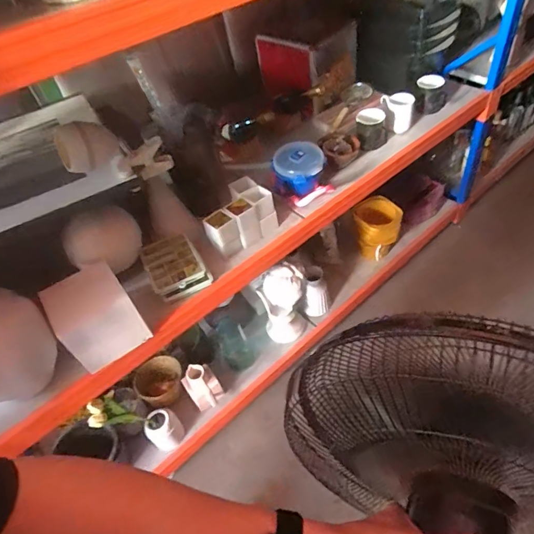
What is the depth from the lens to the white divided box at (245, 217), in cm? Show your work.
Edges: (206, 233), (272, 196)
Real span across the view ≈ 19.9 cm
Span in pixels = √((272 − 206)² + (233 − 196)²) = 76 px
Focal length ≈ 420 px
Depth = focal length × real span ÷ span in pixels = 420 × 19.9 ÷ 76 = 110.0 cm
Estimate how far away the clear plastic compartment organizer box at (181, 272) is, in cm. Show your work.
Edges: (162, 238), (188, 296)
Real span across the view ≈ 15.6 cm
Span in pixels = √((188 − 162)² + (296 − 238)²) = 64 px
Depth = focal length × real span ÷ span in pixels = 420 × 15.6 ÷ 64 = 102.4 cm
